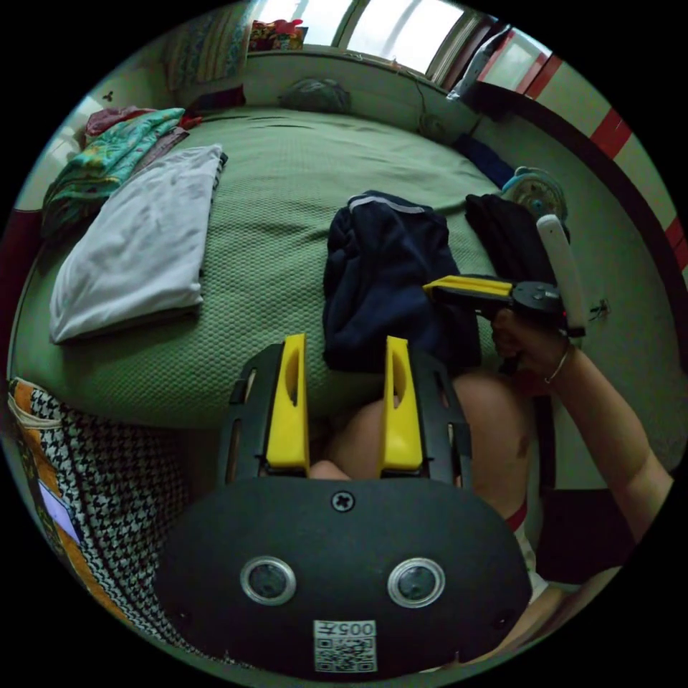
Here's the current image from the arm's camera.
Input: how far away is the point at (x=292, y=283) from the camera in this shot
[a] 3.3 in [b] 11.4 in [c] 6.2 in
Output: b
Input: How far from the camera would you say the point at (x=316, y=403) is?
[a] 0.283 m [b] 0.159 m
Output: a
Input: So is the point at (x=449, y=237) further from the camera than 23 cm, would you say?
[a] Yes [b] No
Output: a
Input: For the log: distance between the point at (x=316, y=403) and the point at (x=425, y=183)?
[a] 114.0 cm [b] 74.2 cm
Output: b
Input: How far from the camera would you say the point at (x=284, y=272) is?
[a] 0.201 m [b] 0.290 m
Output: b
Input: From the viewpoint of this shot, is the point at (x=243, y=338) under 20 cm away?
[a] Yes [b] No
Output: b
